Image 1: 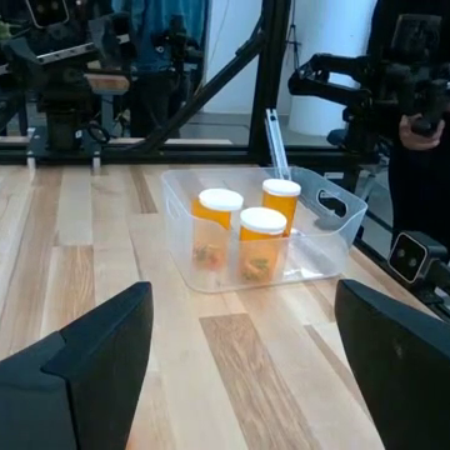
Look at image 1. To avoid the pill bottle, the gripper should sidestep left.
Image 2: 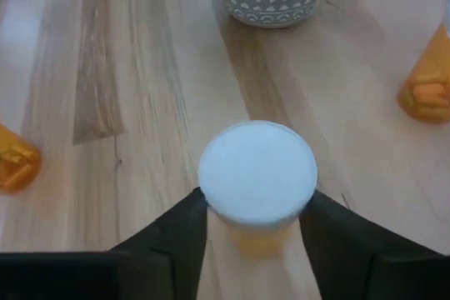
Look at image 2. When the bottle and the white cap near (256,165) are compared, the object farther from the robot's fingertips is the bottle.
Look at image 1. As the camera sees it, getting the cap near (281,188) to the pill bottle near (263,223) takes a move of 0.025 meters to the left, 0.038 meters down and 0.041 meters back.
